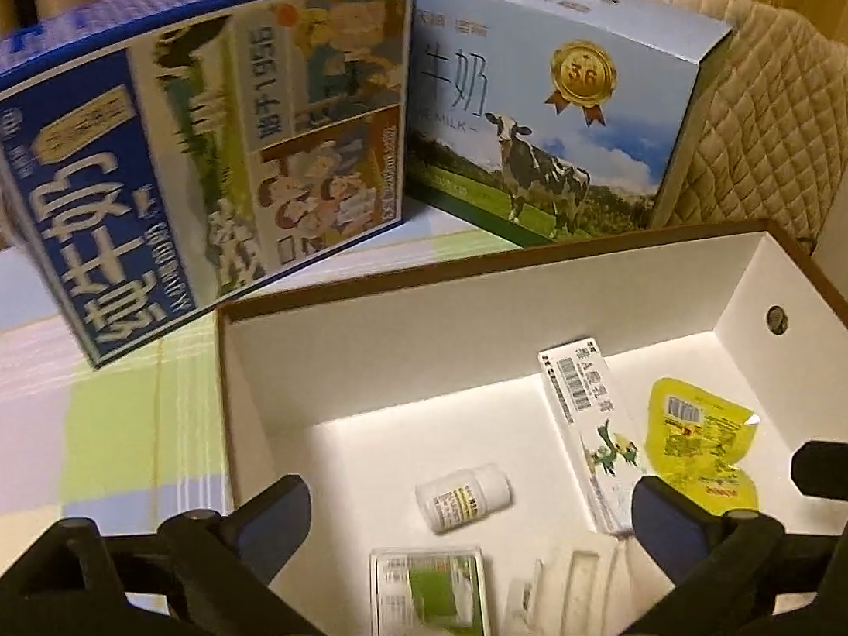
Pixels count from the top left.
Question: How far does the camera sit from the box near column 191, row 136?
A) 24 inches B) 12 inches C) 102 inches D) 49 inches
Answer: B)

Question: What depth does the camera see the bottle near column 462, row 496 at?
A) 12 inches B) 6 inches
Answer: A)

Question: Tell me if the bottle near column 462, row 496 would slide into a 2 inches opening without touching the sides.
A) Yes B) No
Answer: A)

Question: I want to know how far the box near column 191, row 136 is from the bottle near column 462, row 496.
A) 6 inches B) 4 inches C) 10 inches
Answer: C)

